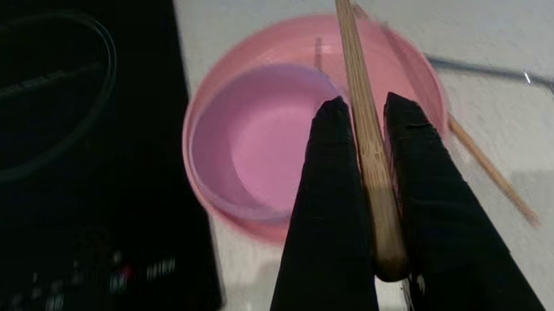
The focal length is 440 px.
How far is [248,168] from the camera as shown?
0.348 metres

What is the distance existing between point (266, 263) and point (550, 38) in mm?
293

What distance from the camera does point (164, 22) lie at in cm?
44.3

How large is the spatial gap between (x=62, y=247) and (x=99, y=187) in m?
0.050

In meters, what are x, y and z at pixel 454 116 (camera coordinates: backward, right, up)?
(-0.335, 0.139, 0.030)

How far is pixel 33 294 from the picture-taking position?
348 mm

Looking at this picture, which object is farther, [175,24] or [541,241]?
[175,24]

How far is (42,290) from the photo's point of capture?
1.141ft

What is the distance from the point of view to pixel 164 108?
1.296 ft

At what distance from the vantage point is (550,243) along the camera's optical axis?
0.280m

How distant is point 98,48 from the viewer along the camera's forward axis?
1.458 ft

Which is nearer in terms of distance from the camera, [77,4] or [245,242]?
[245,242]

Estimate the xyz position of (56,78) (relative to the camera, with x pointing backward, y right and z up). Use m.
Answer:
(-0.439, -0.205, 0.073)

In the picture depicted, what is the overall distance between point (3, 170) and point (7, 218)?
48 mm

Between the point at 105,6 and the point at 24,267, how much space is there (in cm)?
26.1

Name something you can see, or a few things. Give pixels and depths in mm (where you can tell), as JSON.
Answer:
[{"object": "light wooden chopstick", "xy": [348, 28]}, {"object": "pink bowl", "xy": [253, 138], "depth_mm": 356}, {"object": "pink plate", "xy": [407, 57], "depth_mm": 341}, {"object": "black hob", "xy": [35, 118], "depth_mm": 423}]

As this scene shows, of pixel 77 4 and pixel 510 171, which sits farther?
pixel 77 4

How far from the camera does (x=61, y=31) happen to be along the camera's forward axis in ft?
1.531
